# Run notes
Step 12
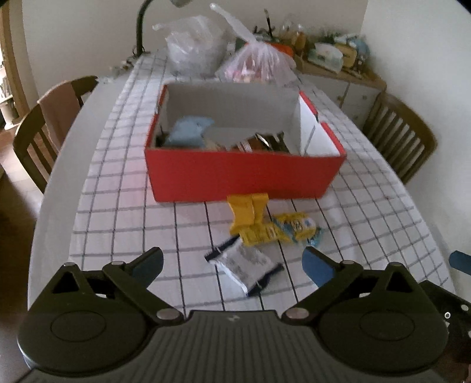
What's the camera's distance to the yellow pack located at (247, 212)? Approximately 11.5 in.
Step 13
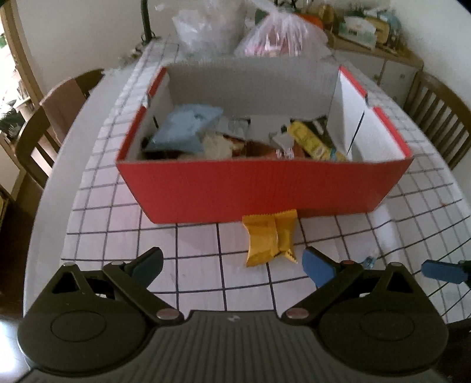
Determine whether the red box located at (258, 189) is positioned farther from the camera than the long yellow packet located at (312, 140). No.
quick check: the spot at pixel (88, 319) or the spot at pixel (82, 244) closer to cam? The spot at pixel (88, 319).
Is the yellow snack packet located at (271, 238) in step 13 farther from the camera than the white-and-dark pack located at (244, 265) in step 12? No.
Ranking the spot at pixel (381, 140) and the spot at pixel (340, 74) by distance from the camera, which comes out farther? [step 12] The spot at pixel (381, 140).
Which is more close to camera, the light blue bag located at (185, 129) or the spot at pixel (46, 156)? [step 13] The light blue bag located at (185, 129).
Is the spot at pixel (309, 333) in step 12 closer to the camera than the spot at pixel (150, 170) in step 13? Yes.
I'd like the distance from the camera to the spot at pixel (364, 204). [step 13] Approximately 8.8 in.
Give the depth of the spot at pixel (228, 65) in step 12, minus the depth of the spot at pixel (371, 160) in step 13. 13.2 in.
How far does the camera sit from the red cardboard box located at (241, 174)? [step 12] Approximately 11.3 in.
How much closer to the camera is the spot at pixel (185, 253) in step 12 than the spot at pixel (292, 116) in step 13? 2.9 in.
